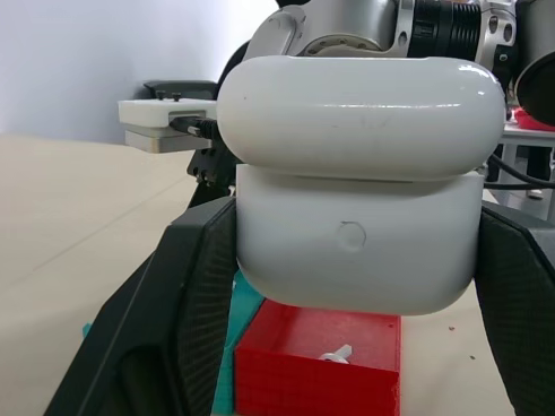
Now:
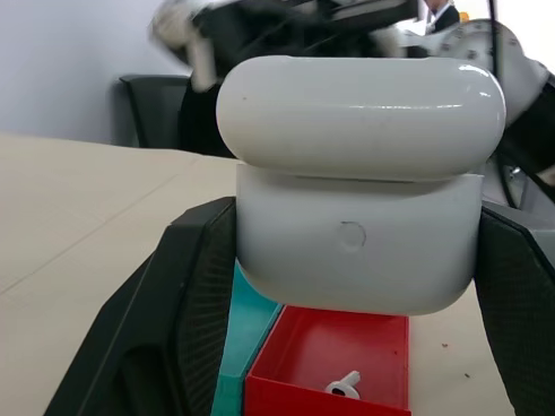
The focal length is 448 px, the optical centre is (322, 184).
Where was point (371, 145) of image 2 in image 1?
moved
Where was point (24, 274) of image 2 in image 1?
[46, 260]
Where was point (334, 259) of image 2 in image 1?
moved
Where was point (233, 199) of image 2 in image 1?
on the gripper
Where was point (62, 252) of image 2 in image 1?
[82, 242]
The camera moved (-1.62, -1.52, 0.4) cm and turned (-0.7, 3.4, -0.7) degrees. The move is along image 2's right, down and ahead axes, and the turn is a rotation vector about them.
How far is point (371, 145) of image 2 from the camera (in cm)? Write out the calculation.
Match in image 1: it moved, so can't triangulate
Estimated depth ≈ 8.0 cm
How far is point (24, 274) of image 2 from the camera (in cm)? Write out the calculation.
Match in image 1: (46, 260)
Lens distortion: small
Corrected for the turn = (46, 260) rotated by (0.7, -3.4, 0.7) degrees = (8, 254)
Disparity in y = 254 − 274 = -20 px
Pixels from centre = 254 − 184 = 70 px
Depth = (focal length × move down − pixels from centre × move ahead) / disparity = (448 × (-1.52) − 70 × 0.4) / (-20) = (-680.96 − 28) / (-20) = -708.96 / (-20) = 35.4 cm
